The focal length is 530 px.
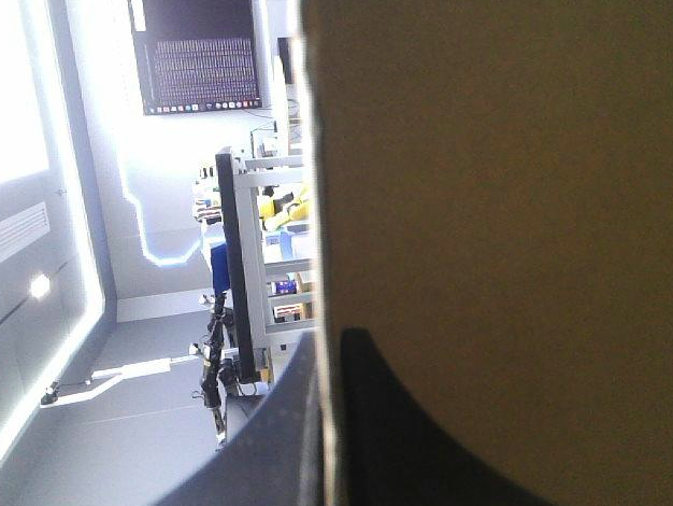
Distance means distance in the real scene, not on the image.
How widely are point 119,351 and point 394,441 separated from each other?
4.818m

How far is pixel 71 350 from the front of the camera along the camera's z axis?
4.111 meters

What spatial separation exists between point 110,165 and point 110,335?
146.2 cm

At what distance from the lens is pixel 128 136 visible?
437.3 cm

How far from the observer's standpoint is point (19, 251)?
3632mm

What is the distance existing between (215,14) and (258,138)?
1.028m

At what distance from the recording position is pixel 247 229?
5.560 feet

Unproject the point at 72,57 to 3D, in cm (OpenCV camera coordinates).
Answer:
(-204.9, -152.0, 408.6)

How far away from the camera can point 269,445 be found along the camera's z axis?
0.244 feet

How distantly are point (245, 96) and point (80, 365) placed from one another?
99.81 inches

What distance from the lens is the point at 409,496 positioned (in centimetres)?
6.1

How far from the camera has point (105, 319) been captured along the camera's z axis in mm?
4605

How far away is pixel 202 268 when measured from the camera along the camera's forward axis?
4852mm

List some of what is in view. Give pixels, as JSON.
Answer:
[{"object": "board", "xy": [497, 191]}]

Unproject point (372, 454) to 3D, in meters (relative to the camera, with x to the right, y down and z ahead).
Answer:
(0.005, 0.026, 0.072)

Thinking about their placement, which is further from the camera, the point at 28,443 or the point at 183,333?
the point at 183,333
